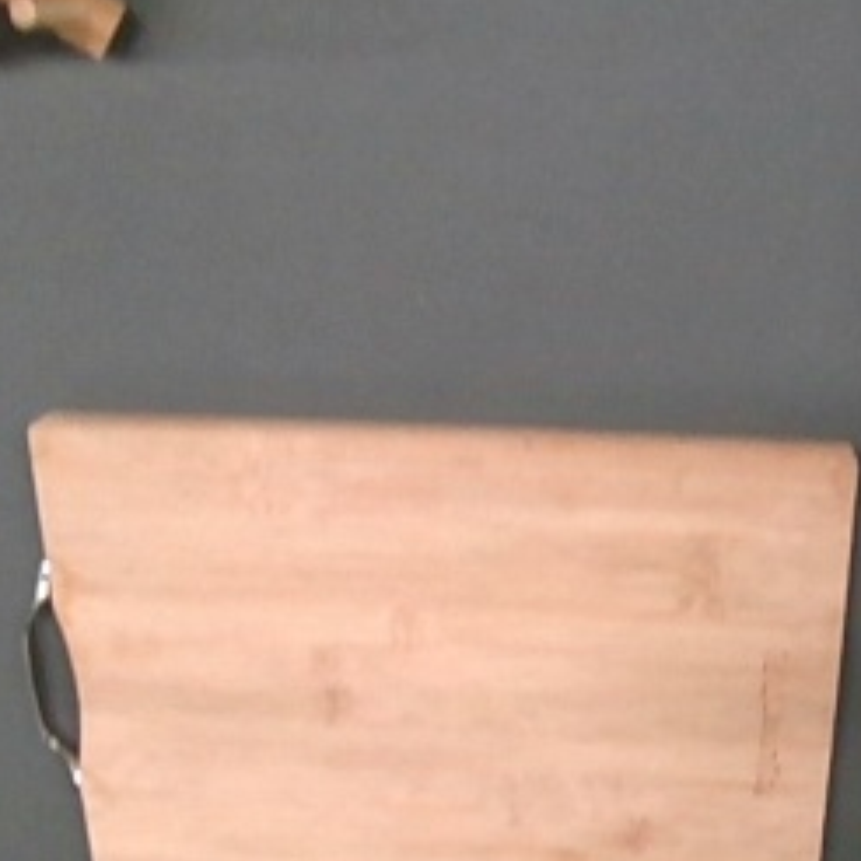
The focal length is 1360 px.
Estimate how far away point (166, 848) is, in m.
0.616
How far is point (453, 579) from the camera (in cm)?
55.4
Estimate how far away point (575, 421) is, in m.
0.537
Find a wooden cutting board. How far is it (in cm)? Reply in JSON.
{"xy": [425, 684], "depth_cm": 57.4}
